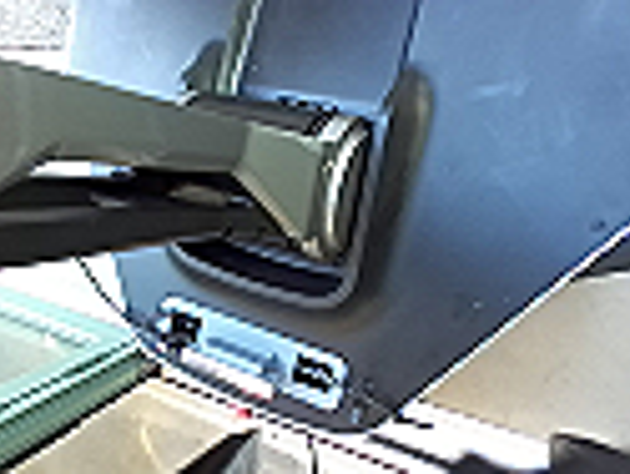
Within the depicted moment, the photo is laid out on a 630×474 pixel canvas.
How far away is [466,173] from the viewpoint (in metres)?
0.385

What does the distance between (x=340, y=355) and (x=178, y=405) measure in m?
0.686

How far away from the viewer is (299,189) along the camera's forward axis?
13.16 inches

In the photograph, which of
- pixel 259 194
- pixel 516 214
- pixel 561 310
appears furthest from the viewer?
pixel 561 310

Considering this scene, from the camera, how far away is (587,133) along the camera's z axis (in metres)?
0.352

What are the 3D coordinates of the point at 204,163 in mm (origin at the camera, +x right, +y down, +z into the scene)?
(-61, -41, 257)

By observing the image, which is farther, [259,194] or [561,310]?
[561,310]

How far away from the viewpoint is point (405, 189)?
40.3cm

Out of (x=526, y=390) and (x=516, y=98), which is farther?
(x=526, y=390)

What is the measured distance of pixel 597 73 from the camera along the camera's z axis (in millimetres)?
347

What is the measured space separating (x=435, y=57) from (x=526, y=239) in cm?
17.5

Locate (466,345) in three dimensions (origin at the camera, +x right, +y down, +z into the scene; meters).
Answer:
(0.133, 0.096, 0.393)

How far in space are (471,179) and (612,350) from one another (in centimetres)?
40.4

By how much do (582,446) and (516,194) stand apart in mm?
313

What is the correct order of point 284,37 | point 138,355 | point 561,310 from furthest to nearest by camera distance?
1. point 138,355
2. point 561,310
3. point 284,37

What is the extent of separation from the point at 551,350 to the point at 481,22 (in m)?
0.475

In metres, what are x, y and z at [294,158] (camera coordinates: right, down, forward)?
(-0.014, -0.055, 0.323)

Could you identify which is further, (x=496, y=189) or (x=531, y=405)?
(x=531, y=405)

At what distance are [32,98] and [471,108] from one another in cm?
32.2

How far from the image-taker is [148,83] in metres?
0.546

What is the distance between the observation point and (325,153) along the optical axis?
1.138 feet

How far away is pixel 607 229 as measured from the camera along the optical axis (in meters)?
0.350

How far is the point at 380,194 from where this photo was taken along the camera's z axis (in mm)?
410
